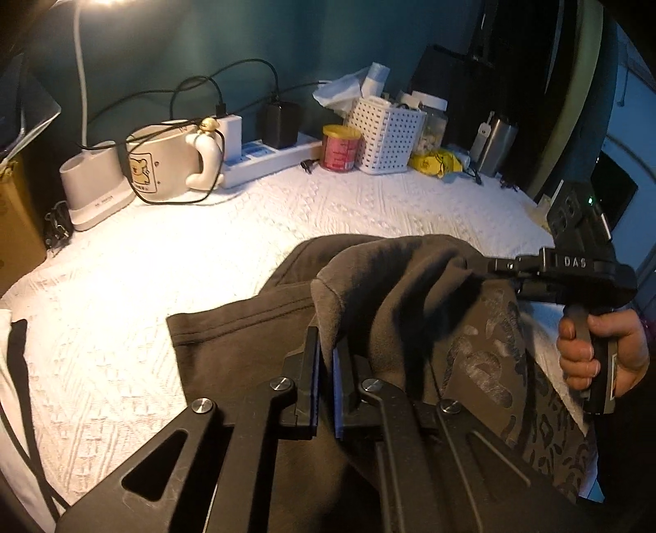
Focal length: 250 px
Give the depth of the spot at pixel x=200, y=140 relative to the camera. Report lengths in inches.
Approximately 9.1 inches
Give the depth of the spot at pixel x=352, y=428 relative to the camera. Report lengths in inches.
Approximately 2.5 inches
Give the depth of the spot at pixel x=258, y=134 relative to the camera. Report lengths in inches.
Approximately 13.1 inches
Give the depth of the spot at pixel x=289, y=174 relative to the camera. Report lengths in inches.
Approximately 13.3 inches
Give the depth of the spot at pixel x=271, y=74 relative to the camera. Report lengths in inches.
Approximately 10.4 inches
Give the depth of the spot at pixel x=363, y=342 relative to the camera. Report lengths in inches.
Approximately 4.6 inches
